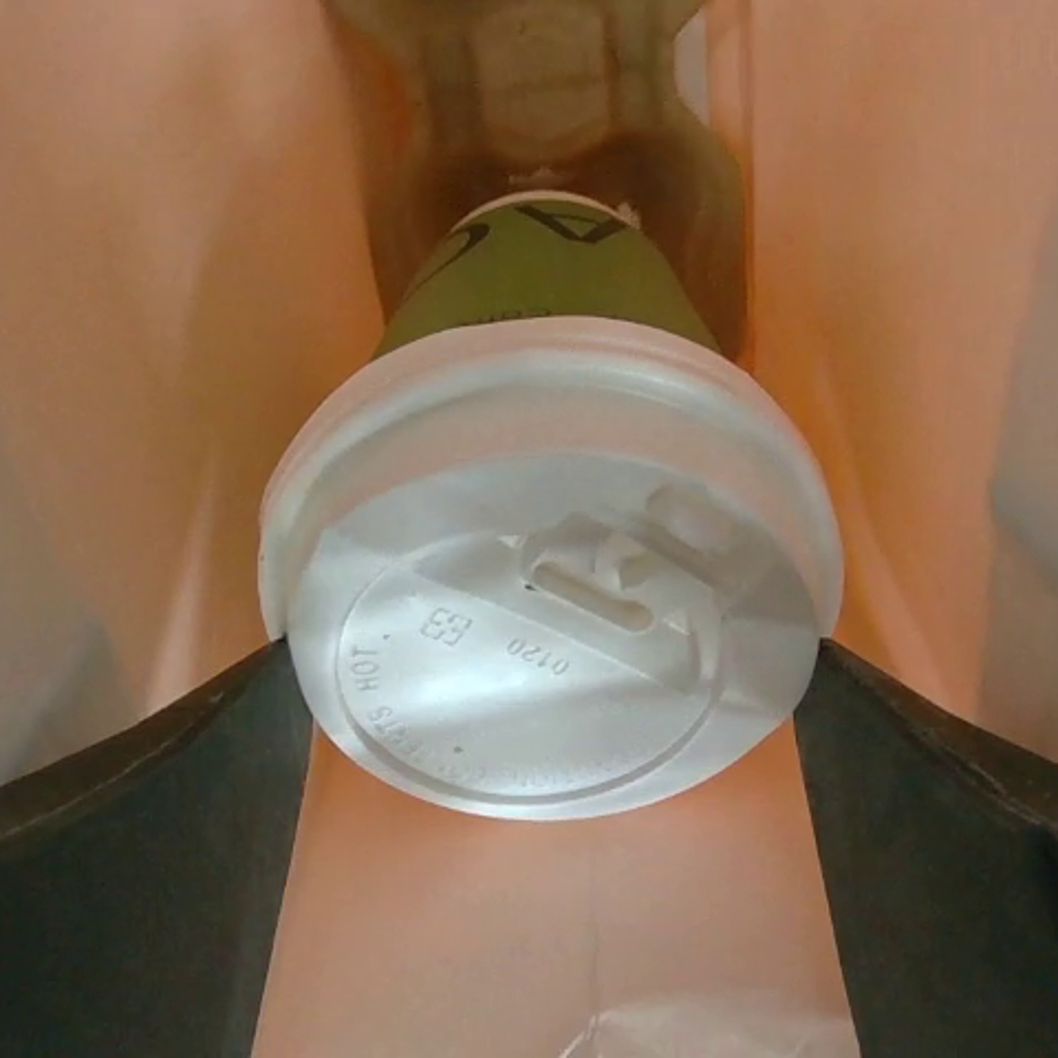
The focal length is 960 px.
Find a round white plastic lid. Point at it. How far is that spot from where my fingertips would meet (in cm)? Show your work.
Where the fingertips would meet: pixel (552, 657), depth ≈ 14.9 cm
Round white plastic lid: pixel (552, 571), depth ≈ 12.9 cm
Forward = object depth − fingertip depth = 12.9 − 14.9 = -2.0 cm
Right of the fingertips ≈ 0.0 cm
Down from the fingertips ≈ -1.4 cm
Distance = √(forward² + right² + down²) = √((-2.0)² + 0.0² + (-1.4)²) = 2.4 cm
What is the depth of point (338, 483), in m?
0.125
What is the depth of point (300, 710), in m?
0.137
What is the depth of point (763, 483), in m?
0.127
